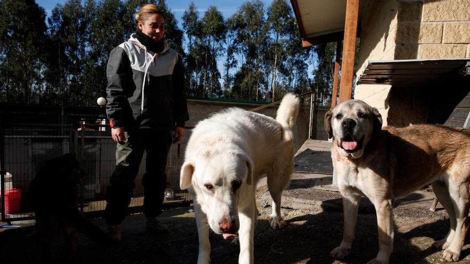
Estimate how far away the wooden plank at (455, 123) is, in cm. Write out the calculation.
Edges: (444, 122), (463, 124)
Physical size ≈ 22.0 cm
Size in the image = √((463 - 444)² + (124 - 122)²) = 19 px
Focal length ≈ 290 px
Depth = focal length · physical size / size in the image = 290 · 22.0 / 19 = 335.8 cm
